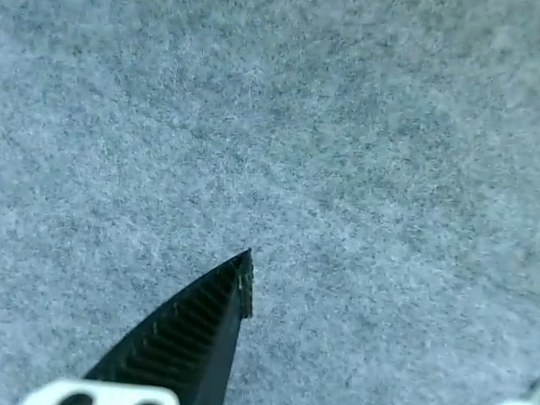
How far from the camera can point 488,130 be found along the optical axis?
0.496 ft

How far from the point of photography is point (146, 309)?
17.6 centimetres

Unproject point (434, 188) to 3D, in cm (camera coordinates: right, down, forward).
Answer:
(6.1, -0.5, 15.6)

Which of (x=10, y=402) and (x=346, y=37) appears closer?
(x=346, y=37)

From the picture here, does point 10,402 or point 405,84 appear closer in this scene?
point 405,84

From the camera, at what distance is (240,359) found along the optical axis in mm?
174

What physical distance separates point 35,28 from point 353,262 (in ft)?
0.50

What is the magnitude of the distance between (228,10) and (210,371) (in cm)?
12.5

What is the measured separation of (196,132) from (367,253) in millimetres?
81

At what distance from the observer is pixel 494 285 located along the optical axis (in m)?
0.16

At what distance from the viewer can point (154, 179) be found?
0.550 ft

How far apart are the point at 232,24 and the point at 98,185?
82 millimetres

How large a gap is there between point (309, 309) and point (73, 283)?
99 mm

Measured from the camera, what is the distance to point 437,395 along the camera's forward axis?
0.17m

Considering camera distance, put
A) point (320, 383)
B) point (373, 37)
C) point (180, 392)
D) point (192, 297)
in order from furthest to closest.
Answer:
1. point (320, 383)
2. point (373, 37)
3. point (192, 297)
4. point (180, 392)

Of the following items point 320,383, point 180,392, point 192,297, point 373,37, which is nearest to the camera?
point 180,392

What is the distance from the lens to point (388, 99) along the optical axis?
154 mm

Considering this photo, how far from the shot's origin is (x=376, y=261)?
0.532 feet

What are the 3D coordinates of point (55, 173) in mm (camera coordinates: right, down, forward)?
(-87, -12, 172)

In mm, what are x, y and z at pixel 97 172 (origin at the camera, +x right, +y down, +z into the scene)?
(-69, -12, 170)

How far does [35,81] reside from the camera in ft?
0.55

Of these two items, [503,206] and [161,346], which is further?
[503,206]

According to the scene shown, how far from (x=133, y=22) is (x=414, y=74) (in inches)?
4.17
